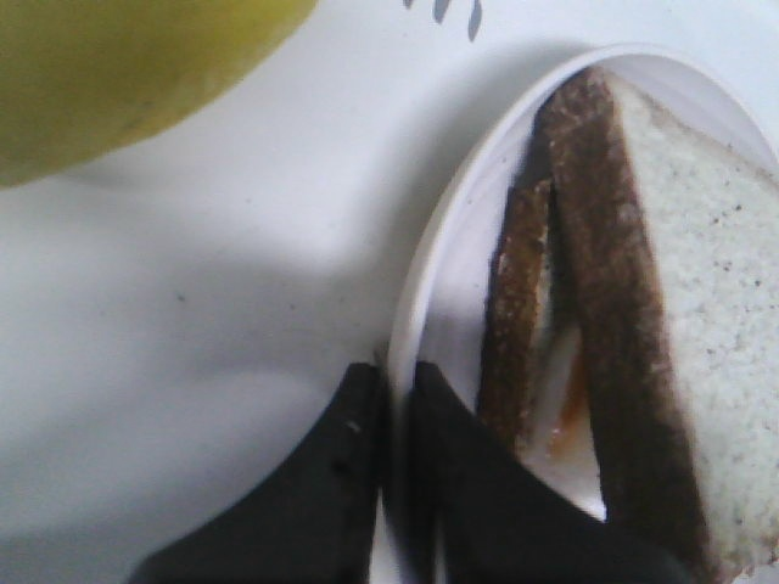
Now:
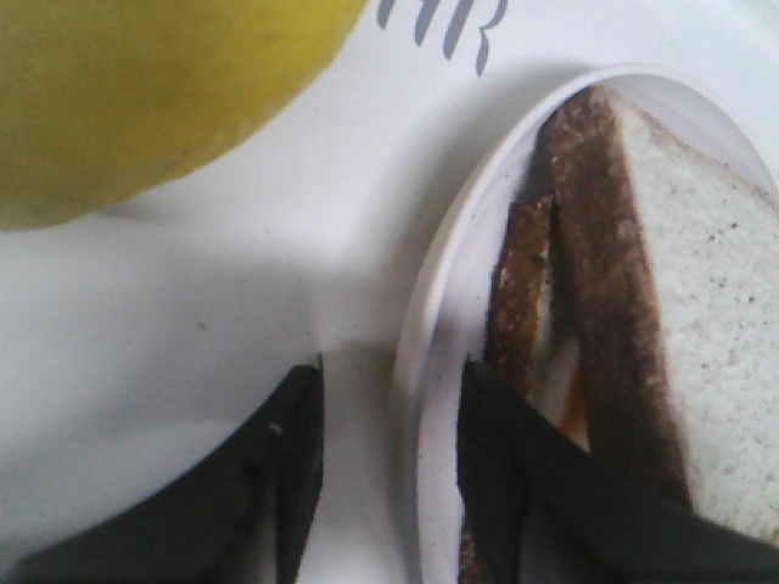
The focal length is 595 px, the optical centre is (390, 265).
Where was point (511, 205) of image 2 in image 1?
[509, 189]
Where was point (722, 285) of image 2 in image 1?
[727, 268]
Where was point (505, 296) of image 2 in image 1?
[504, 282]
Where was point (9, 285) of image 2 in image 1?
out of view
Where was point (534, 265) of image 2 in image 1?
[533, 251]
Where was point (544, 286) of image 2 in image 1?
[544, 272]
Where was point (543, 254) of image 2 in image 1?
[542, 239]
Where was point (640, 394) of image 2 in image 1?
[644, 382]
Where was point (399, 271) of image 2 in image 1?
[390, 253]
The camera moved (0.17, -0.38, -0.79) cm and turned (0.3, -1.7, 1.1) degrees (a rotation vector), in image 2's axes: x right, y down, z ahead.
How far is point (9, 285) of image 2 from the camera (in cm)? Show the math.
Same point in image 1: out of view, so can't triangulate
Estimated depth ≈ 10.1 cm
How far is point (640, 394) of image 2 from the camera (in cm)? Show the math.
Same point in image 1: (644, 382)
Lens distortion: small
Without the rotation = (644, 382) rotated by (-0.3, 1.7, -1.1) degrees = (668, 382)
Parallax in x = 668 − 640 = 28 px
Pixels from centre = 668 − 390 = 278 px
Depth = (focal length × move right − pixels from centre × move ahead) / parallax = (595 × 0.17 − 278 × (-0.79)) / 28 = (101.15 − (-219.62)) / 28 = 320.77 / 28 = 11.5 cm
